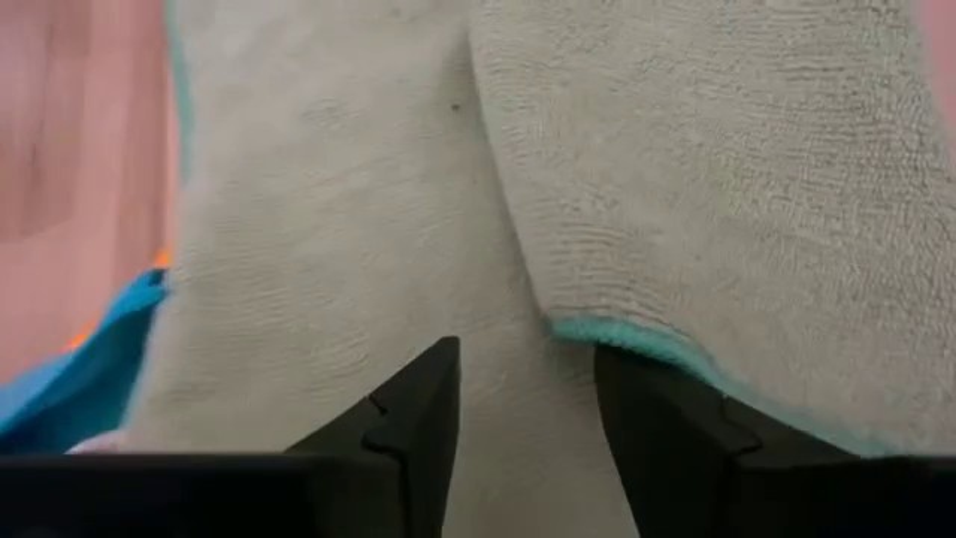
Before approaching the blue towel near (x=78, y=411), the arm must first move 138 mm left and 39 mm down.
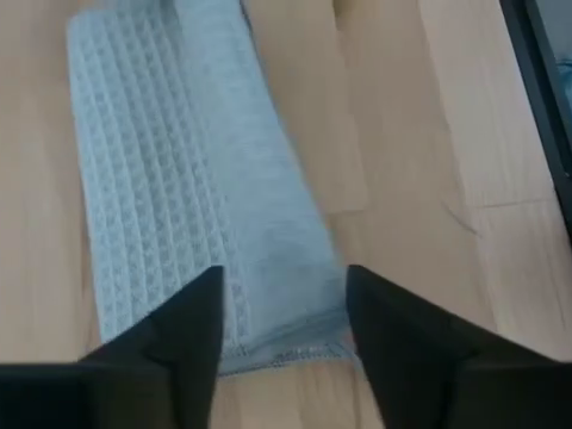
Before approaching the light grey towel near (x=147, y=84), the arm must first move 63 mm left and 53 mm up.
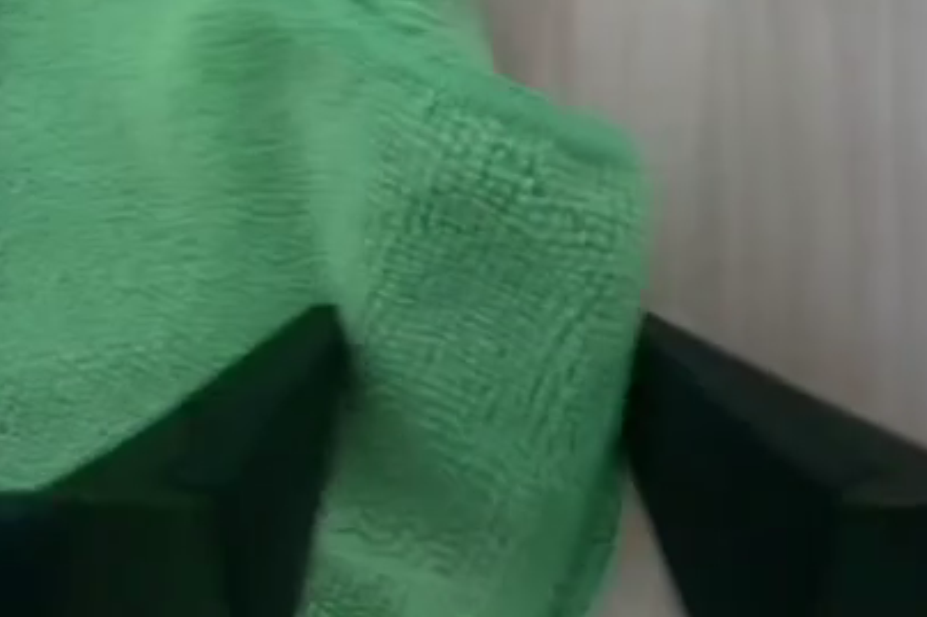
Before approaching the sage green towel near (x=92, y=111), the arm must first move 56 mm left and 32 mm up.
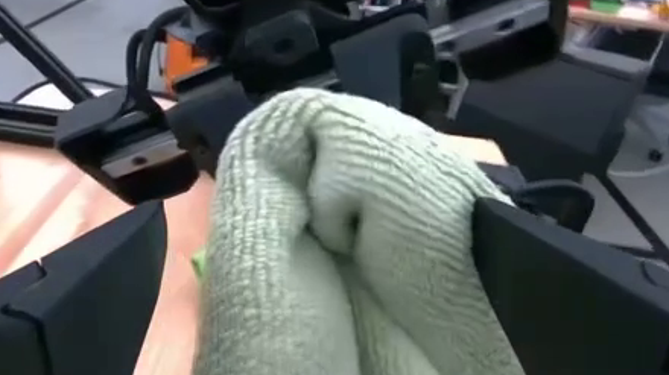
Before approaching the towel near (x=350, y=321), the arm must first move 6 mm right and 15 mm down.
